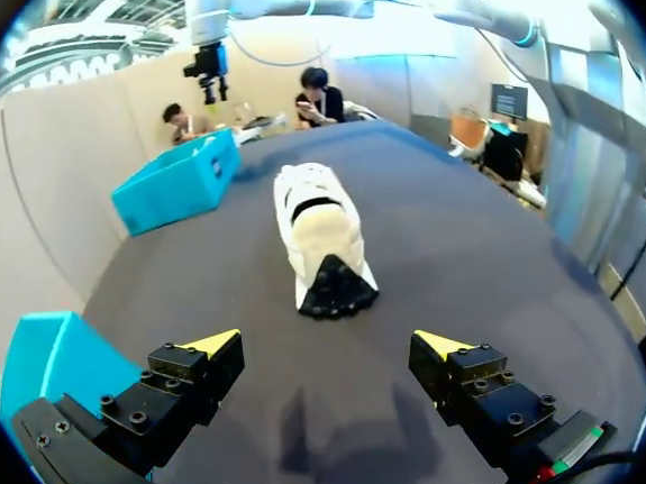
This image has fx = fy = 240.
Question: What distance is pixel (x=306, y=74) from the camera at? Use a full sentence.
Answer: The depth of pixel (x=306, y=74) is 1349 mm.

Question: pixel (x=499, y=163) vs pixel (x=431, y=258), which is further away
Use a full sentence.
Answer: From the camera's viewpoint, the farther of pixel (x=499, y=163) and pixel (x=431, y=258) is pixel (x=499, y=163).

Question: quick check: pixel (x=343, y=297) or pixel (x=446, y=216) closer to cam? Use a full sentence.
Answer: In the comparison between pixel (x=343, y=297) and pixel (x=446, y=216), the closer to the camera is pixel (x=343, y=297).

